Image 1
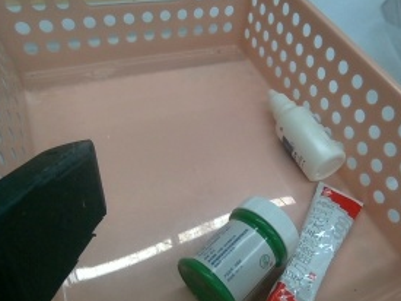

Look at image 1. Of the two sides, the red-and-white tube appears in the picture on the right.
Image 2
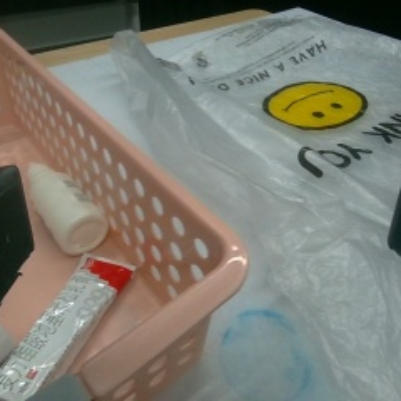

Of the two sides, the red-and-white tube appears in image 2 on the left.
